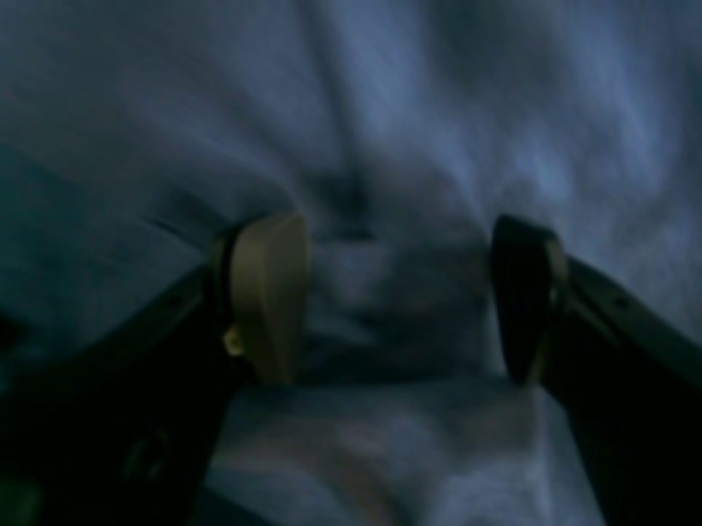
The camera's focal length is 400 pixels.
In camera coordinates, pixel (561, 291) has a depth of 0.074 metres.
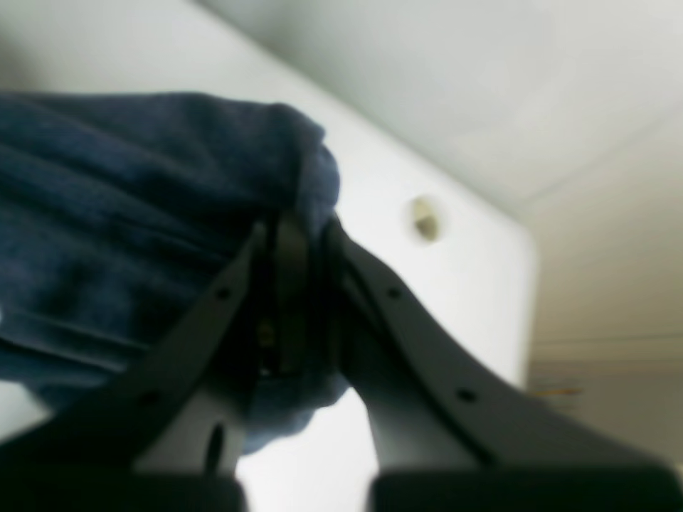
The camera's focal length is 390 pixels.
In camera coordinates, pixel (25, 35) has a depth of 0.347 metres.
